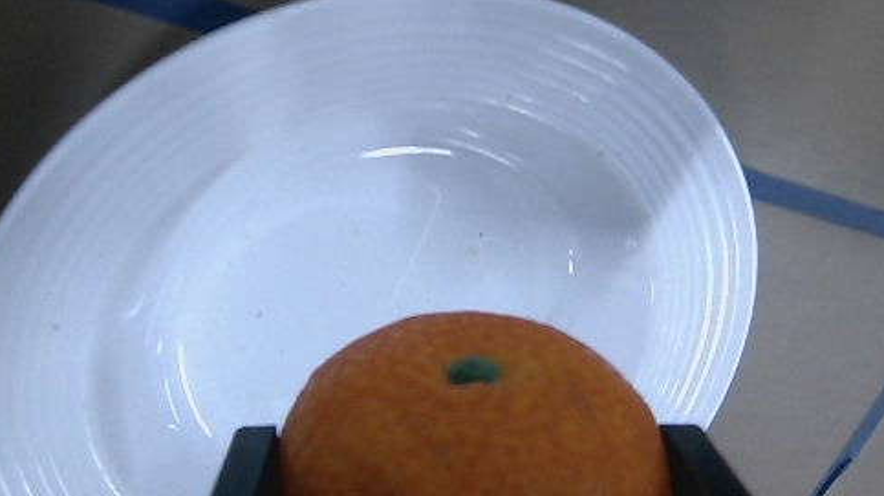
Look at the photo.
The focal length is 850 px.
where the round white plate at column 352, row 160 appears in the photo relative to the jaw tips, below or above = above
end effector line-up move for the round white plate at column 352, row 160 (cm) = left: 2, up: 5
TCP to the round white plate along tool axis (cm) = 7
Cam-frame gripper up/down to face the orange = up
